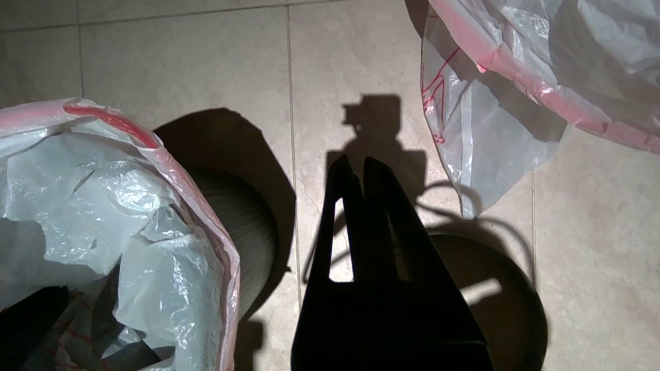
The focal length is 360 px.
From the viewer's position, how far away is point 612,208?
439 millimetres

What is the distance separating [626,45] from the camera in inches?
7.76

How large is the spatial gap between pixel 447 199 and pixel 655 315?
0.29 m

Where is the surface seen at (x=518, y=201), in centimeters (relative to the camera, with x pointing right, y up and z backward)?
(23.7, -1.9, -45.4)

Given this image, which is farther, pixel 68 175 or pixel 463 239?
pixel 463 239

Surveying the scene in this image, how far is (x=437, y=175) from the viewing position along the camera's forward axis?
46.6cm

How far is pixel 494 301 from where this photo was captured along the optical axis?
0.46 m

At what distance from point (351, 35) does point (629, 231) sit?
1.400ft

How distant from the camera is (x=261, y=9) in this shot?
49.2 centimetres

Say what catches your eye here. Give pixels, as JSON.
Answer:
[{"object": "bin", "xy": [247, 232]}]

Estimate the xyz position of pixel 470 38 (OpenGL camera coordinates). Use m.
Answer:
(0.127, 0.133, -0.324)

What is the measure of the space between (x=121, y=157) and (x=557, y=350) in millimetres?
530

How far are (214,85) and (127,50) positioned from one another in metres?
0.14

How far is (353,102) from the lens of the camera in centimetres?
47.7

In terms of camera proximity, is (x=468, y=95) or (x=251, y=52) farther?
(x=251, y=52)

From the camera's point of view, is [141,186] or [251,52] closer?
[141,186]

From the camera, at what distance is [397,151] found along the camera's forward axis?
1.549 ft

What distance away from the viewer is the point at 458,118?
0.41 m
